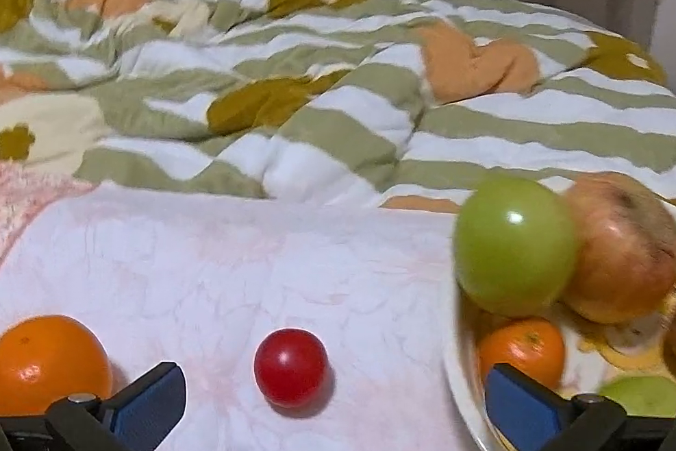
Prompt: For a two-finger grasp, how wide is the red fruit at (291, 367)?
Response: ~3.0 centimetres

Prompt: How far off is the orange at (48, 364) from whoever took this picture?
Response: ~17.5 centimetres

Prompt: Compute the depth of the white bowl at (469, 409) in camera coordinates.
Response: ~17.3 centimetres

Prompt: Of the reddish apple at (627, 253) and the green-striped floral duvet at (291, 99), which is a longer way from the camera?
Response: The green-striped floral duvet

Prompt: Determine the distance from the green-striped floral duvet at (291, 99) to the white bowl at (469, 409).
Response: ~56.5 centimetres

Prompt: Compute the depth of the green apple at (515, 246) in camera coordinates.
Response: ~18.5 centimetres

